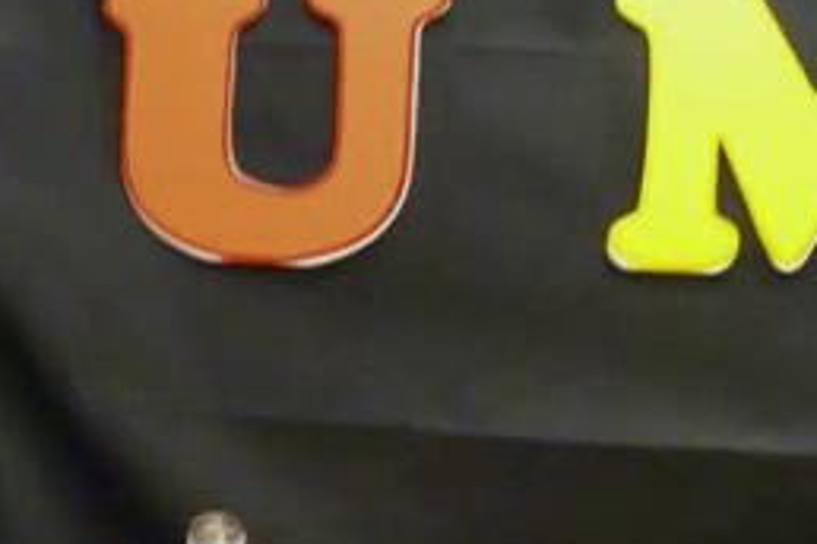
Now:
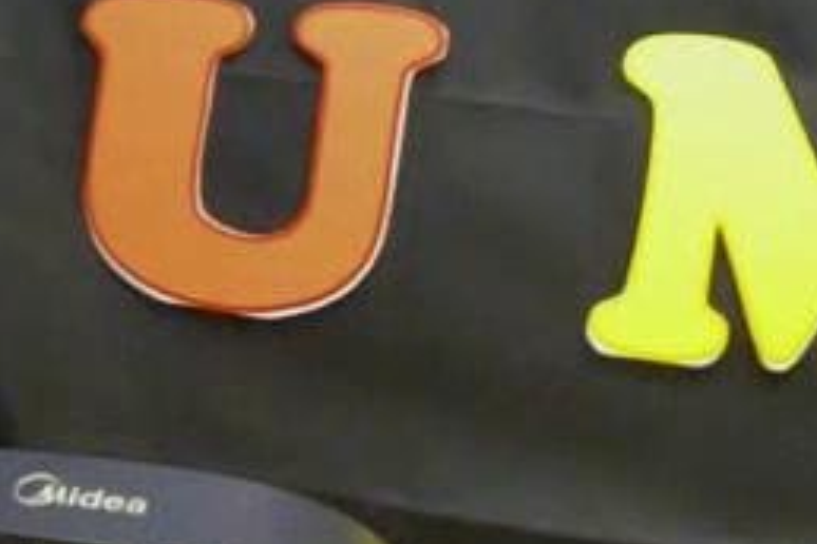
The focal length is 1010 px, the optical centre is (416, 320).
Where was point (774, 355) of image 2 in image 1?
[784, 257]
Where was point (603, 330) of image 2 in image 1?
[622, 247]
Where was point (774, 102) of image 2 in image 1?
[760, 24]
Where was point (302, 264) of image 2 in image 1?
[335, 211]
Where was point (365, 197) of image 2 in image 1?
[388, 144]
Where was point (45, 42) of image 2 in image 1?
[70, 28]
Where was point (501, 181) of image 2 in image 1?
[513, 119]
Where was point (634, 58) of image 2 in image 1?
out of view
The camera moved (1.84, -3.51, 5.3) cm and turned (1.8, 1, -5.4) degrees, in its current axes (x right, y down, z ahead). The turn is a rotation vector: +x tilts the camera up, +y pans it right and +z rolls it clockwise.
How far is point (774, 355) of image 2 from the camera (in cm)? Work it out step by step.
Same point in image 1: (784, 257)
Lens distortion: too large to triangulate
Depth by eye: about 75.8 cm
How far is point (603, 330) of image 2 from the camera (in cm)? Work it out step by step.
Same point in image 1: (622, 247)
Lens distortion: too large to triangulate
Depth by eye: about 78.6 cm
